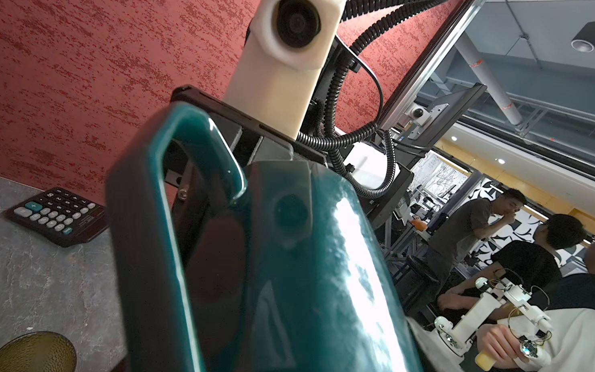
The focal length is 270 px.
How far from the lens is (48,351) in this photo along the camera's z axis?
11.71 inches

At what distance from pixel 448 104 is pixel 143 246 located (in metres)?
0.811

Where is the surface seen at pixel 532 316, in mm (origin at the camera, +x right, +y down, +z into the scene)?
(624, 327, 773)

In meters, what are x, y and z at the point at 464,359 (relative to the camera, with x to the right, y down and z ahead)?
(0.572, 0.561, 0.986)

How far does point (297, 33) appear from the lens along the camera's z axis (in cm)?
11.8

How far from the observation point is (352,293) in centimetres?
7.1

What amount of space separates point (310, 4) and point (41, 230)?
1.888 feet

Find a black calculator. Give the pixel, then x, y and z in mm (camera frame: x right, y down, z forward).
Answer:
(59, 214), at (-447, 50, 477)

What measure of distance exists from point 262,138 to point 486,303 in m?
1.129

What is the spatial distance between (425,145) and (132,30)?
0.662 meters

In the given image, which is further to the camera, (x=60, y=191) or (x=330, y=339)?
(x=60, y=191)

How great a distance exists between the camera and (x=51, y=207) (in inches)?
18.88

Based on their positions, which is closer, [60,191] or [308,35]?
[308,35]

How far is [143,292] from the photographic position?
0.167 ft

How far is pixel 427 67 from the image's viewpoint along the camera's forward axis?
2.432 feet

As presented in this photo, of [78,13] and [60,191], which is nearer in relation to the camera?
[78,13]

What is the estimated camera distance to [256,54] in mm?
136

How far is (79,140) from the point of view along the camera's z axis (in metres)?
0.555
